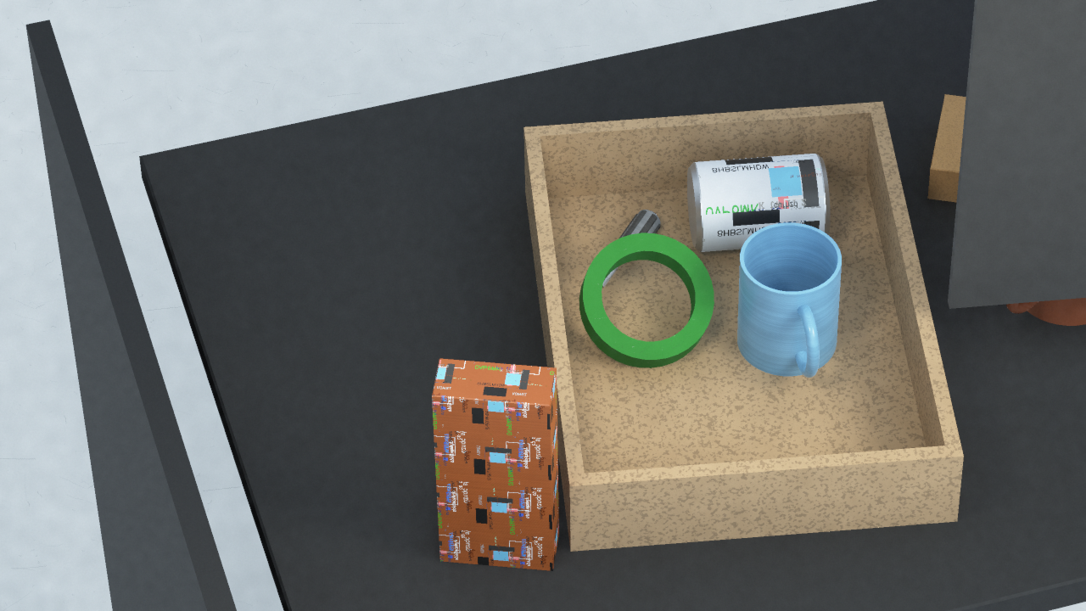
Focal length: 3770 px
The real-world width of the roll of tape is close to 0.11 m.
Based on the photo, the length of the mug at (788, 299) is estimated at 0.12 m.
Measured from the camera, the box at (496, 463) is 2.80 m away.
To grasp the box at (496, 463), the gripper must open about 0.09 m.
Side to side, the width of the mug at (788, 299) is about 0.08 m.
